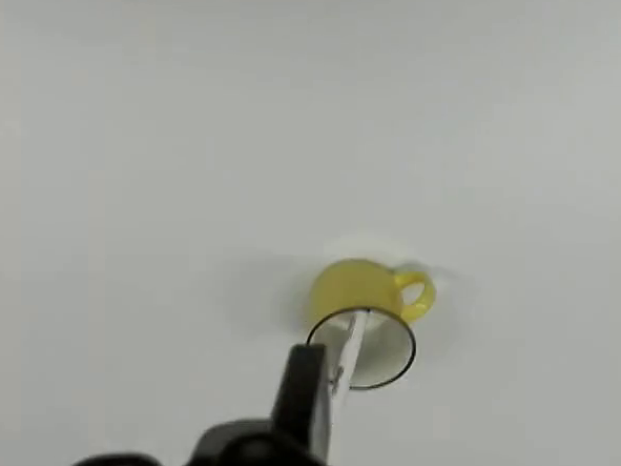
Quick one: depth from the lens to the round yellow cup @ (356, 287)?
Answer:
I'd estimate 67.4 centimeters.
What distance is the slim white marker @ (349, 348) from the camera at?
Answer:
It's about 68.5 centimeters away.
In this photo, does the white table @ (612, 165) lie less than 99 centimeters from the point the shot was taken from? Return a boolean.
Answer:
true
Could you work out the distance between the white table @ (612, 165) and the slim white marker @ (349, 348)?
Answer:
Looks like 28.4 centimeters.
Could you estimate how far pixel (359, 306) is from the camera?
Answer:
64.6 centimeters, roughly.
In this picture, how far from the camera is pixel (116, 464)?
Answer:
11.0 centimeters.
